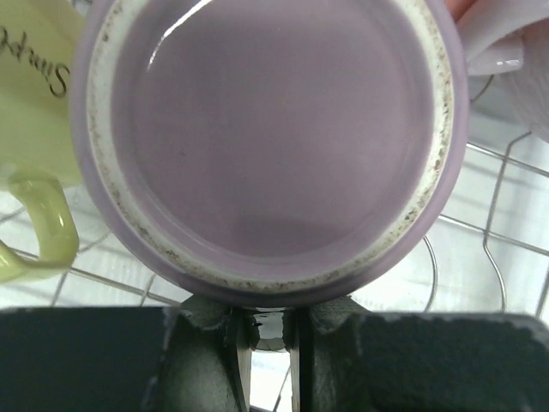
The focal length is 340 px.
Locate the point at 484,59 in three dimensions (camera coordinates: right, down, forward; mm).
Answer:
(94, -67, 149)

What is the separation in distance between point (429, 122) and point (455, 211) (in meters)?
0.16

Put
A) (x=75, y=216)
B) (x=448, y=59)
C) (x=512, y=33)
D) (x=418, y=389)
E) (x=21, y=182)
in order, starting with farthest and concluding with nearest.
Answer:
(x=75, y=216) → (x=512, y=33) → (x=21, y=182) → (x=448, y=59) → (x=418, y=389)

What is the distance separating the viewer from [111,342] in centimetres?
3.2

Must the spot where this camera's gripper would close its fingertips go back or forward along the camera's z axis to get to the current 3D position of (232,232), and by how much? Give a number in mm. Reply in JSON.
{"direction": "back", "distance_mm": 68}

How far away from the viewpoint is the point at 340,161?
81 millimetres

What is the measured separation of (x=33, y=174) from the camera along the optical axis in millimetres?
117

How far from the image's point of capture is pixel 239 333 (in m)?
0.09

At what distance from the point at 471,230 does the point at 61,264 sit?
0.742 feet

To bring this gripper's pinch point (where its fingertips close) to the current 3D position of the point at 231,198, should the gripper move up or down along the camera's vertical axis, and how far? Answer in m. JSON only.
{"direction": "up", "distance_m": 0.021}

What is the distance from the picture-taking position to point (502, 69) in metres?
0.15

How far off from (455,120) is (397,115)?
0.042ft

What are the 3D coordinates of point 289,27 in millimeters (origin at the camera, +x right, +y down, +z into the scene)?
(3, -42, 77)

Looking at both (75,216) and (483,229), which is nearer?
(75,216)

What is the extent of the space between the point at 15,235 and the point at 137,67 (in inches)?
6.64

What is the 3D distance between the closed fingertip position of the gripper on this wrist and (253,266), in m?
0.07

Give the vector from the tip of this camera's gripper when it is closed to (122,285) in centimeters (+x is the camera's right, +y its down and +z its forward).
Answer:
(-9.0, 2.7, 4.7)

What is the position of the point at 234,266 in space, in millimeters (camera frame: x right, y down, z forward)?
(-9, 13, 78)

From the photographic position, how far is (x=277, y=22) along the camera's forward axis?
3.04 inches

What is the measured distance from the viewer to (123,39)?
75 millimetres

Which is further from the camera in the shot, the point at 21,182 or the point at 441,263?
the point at 441,263

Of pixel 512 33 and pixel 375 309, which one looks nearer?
pixel 512 33

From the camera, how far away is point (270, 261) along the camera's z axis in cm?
8.0

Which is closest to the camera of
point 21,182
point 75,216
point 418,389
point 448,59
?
point 418,389

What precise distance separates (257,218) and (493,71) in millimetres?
144

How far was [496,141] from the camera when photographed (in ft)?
0.72

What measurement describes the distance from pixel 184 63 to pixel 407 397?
7.7 cm
